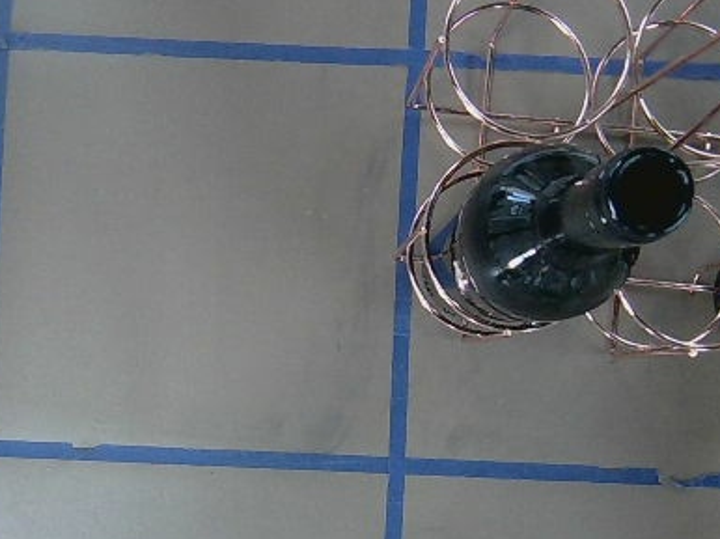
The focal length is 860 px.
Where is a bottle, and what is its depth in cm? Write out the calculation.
Pixel: (554, 224)
Edge pixels: (572, 148), (572, 316)
Apparent size = 316 - 148 = 168 px
Real size ~ 6.5 cm
Distance from the camera = focal length * real size / apparent size = 860 * 6.5 / 168 = 33.3 cm
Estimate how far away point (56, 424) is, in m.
0.504
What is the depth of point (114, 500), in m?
0.504
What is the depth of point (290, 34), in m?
0.504
